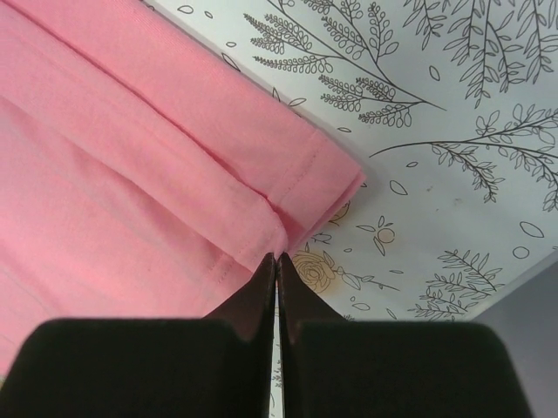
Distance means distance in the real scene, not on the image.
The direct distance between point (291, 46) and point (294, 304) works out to 3.6in.
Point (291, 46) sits 4.8in from the camera.
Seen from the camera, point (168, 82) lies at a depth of 5.4in.
